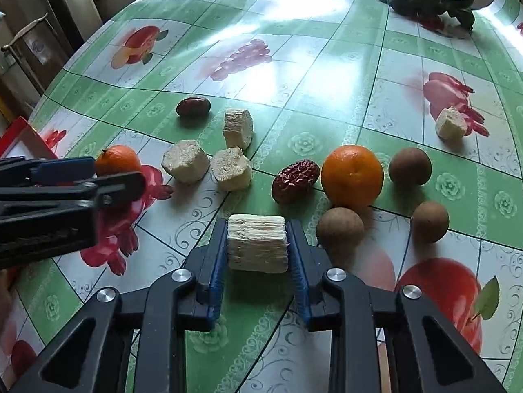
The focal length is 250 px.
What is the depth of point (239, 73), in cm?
23.6
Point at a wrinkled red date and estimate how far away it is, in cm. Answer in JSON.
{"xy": [295, 181], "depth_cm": 13.2}
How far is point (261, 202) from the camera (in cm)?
14.4
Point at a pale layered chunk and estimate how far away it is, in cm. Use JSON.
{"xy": [257, 243], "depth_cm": 10.5}
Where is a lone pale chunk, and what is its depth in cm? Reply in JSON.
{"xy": [451, 124], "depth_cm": 13.3}
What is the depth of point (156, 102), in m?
0.238
